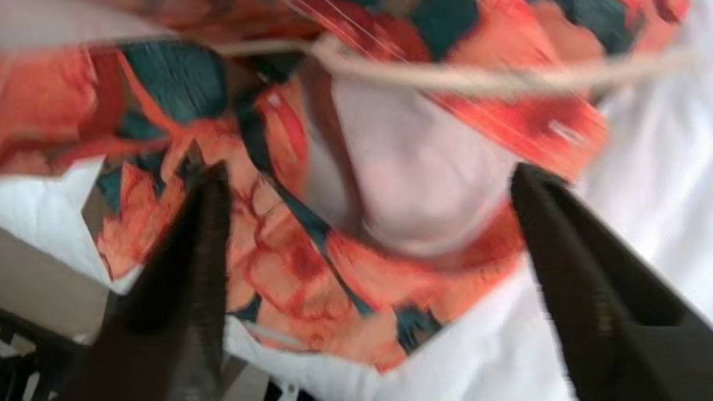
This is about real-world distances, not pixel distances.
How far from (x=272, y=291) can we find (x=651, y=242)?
0.889 ft

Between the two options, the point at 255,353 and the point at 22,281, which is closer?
the point at 255,353

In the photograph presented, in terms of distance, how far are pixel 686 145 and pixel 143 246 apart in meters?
0.385

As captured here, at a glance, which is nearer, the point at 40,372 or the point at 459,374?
the point at 459,374

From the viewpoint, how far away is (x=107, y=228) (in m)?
0.426

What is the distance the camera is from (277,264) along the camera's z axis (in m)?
0.404

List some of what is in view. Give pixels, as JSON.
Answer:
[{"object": "hanger wire", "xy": [462, 78]}]

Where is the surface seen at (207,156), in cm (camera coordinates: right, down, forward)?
(-11.9, -3.5, 40.0)

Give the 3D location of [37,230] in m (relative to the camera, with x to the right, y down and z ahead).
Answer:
(-0.325, 0.031, 0.499)

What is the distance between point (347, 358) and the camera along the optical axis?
40.6 centimetres

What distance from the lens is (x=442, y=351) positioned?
377mm

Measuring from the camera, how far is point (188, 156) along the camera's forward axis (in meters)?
0.411

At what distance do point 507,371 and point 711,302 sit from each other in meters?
0.134

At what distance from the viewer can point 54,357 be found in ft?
1.657

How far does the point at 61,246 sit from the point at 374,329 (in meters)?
0.330

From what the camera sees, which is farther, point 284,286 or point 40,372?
point 40,372

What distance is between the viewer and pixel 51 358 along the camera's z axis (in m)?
0.505

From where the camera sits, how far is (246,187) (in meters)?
0.402
